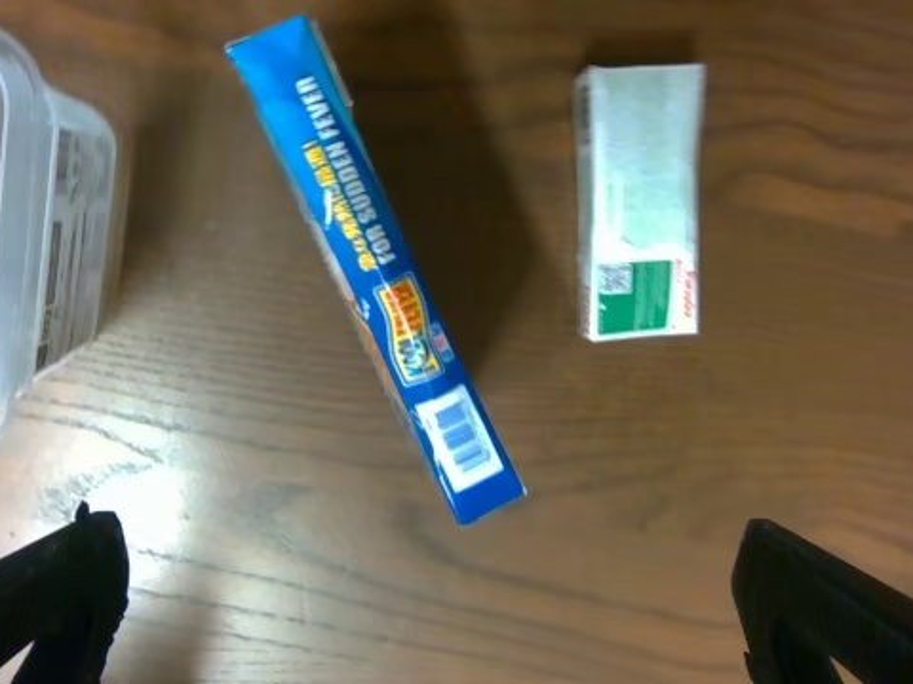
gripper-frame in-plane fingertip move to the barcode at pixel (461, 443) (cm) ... 1.0 right; 4.6 down
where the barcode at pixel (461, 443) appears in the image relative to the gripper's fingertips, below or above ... above
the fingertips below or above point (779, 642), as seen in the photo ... above
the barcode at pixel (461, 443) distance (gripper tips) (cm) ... 11.2
